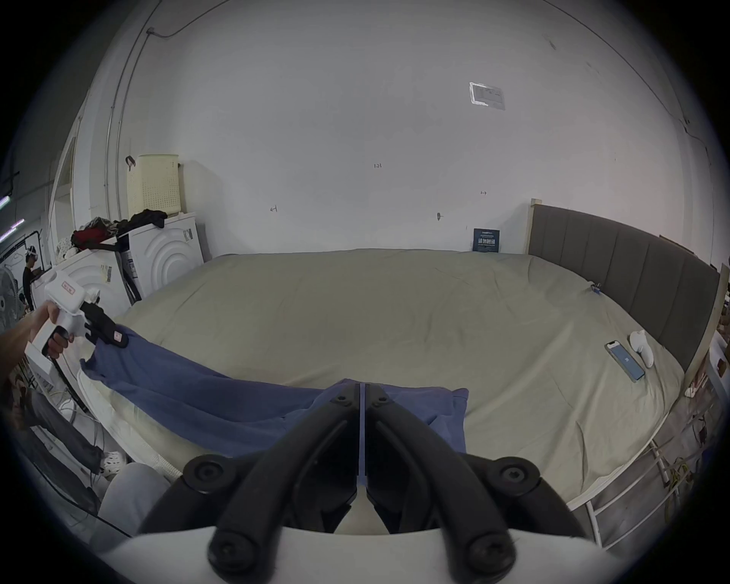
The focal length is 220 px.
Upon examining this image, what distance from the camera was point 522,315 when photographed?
46.4 centimetres

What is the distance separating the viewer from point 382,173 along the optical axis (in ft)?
3.453

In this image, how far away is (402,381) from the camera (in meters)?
0.331

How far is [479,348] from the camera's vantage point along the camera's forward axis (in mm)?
385

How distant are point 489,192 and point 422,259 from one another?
2.074 feet

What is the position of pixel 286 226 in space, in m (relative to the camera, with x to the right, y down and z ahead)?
(-0.481, -0.402, 1.221)

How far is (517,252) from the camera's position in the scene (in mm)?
1136

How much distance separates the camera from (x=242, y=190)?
114.0 centimetres

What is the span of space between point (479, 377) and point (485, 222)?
108.2 centimetres

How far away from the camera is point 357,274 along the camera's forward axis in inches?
30.41

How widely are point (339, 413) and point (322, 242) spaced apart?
48.89 inches

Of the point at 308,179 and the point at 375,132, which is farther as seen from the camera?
the point at 308,179

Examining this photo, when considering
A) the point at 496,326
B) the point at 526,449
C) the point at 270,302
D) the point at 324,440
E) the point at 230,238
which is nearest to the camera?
the point at 324,440

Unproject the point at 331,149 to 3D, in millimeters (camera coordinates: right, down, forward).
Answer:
(-186, -787, 1015)

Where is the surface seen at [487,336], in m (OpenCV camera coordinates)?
(0.264, 0.095, 0.414)

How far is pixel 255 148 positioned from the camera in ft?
3.356

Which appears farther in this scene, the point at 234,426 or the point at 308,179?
the point at 308,179

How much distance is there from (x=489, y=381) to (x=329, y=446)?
1.131ft

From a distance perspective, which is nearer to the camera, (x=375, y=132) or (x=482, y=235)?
(x=375, y=132)

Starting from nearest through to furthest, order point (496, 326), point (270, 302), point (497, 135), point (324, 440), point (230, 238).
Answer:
1. point (324, 440)
2. point (496, 326)
3. point (270, 302)
4. point (497, 135)
5. point (230, 238)

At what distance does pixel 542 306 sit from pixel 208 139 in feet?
6.582

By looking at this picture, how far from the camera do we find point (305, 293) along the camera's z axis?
2.115ft

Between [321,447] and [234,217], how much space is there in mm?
1546
